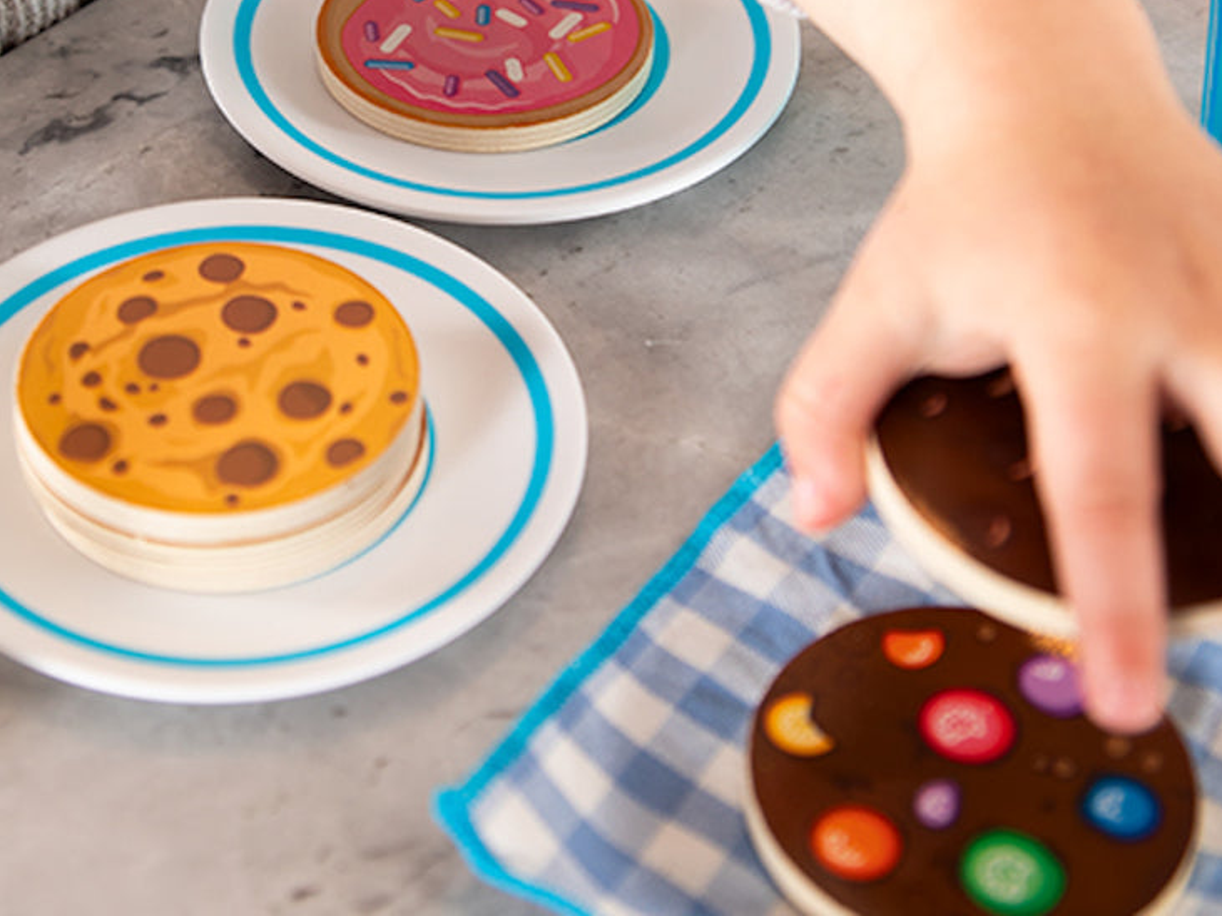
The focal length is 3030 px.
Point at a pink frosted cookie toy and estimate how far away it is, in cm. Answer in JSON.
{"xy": [483, 42], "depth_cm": 64.5}
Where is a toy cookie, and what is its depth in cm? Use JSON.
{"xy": [221, 417], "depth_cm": 51.6}
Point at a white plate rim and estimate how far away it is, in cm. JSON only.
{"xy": [253, 671], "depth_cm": 49.8}
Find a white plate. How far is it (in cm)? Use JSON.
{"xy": [269, 629], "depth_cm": 50.7}
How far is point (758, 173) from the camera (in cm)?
62.3
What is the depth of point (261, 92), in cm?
63.6
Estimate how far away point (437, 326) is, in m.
0.567
